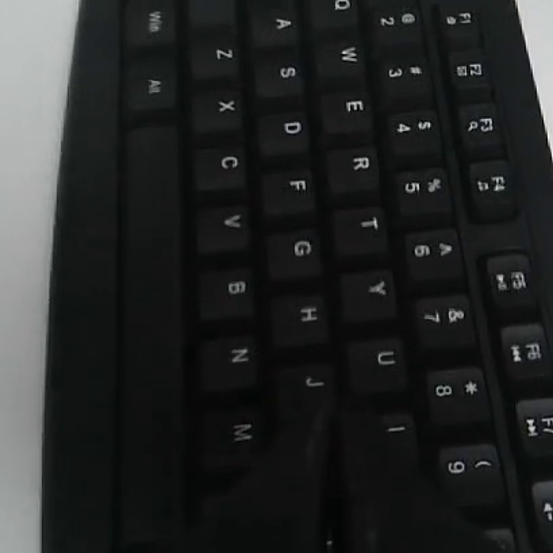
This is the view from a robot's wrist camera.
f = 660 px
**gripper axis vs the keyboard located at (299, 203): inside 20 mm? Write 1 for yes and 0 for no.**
0

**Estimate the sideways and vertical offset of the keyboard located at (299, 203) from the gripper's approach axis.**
7 mm to the left; 34 mm up

